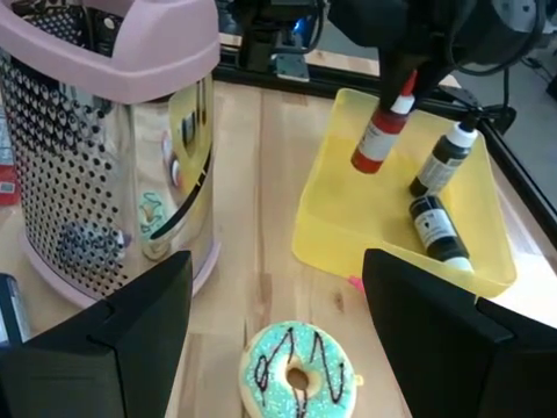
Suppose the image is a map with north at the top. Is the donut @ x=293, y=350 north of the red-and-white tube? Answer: no
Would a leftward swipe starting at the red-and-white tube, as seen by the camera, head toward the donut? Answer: yes
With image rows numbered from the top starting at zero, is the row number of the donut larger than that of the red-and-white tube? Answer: yes
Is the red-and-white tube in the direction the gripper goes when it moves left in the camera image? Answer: no
